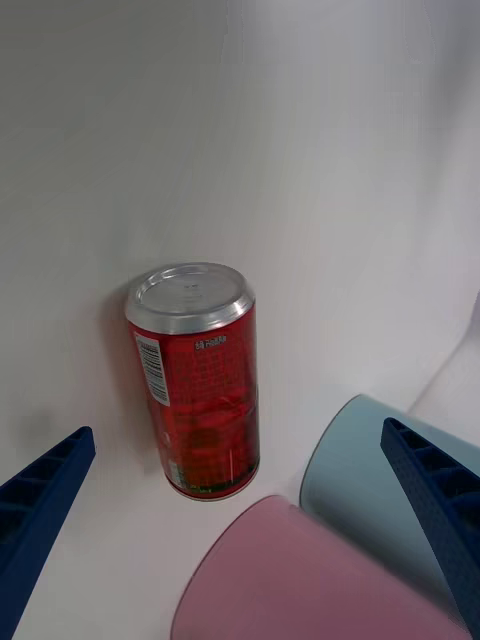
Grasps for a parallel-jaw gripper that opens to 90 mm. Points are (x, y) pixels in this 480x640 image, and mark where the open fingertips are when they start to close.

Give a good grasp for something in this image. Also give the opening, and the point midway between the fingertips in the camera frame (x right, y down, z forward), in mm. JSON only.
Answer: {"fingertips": [[97, 382], [249, 257]], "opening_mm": 87, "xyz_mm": [-22, -4, 164]}

